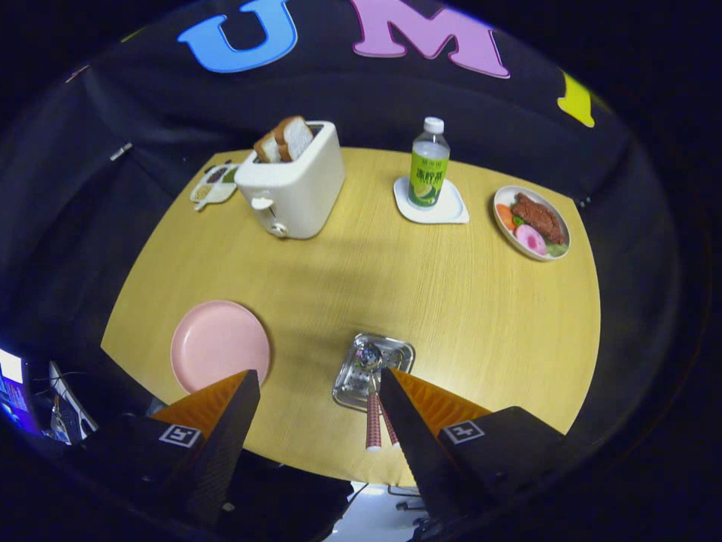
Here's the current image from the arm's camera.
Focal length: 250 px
Q: Report the depth value at the spot at column 504, row 225. Reply in plain English.
A: 16.3 inches, roughly.
Q: How far off is the spot at column 414, row 197 from whoever took this picture? Reply in plain English.
A: I'd estimate 17.4 inches.
Q: What depth does the camera see the spot at column 465, row 367 at? Reply in plain English.
A: The camera is 12.6 inches from the spot at column 465, row 367.
Q: Give me the depth of the spot at column 440, row 109. Reply in plain English.
A: 17.3 inches or so.
Q: Please verify whether the lens is less than 2 inches from the spot at column 399, row 428.
A: No.
